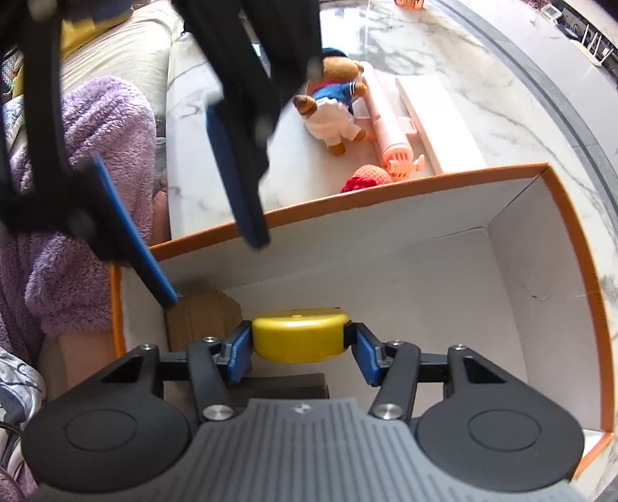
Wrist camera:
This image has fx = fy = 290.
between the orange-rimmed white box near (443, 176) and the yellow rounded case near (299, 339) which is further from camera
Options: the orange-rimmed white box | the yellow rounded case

the orange-rimmed white box

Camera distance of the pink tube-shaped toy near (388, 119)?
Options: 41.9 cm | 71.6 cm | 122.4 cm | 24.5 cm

24.5 cm

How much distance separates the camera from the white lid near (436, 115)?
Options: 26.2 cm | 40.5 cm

26.2 cm

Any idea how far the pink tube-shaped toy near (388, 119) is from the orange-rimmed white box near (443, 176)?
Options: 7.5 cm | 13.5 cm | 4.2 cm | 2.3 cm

13.5 cm

